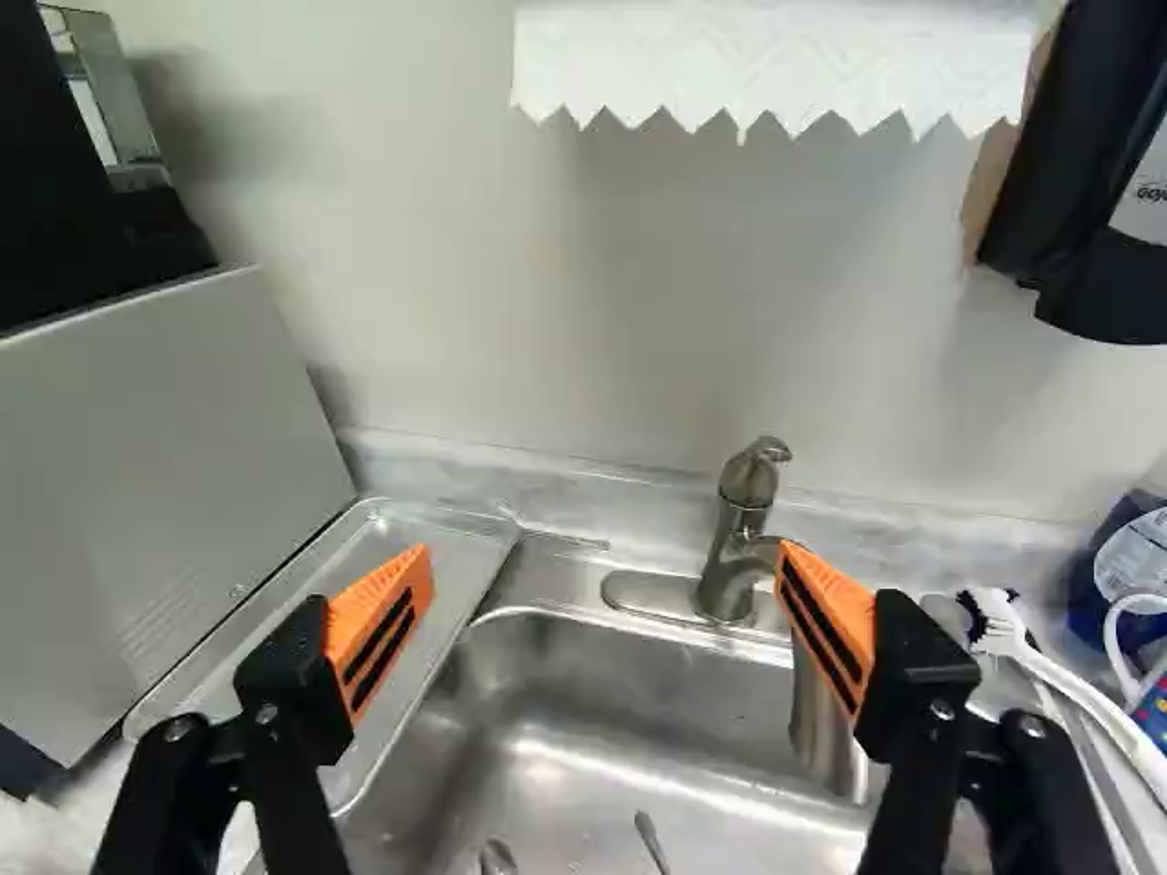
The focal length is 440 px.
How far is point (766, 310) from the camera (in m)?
0.394
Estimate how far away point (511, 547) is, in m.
0.530
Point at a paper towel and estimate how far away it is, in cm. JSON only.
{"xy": [795, 62], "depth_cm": 16.0}
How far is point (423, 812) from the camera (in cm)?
40.2
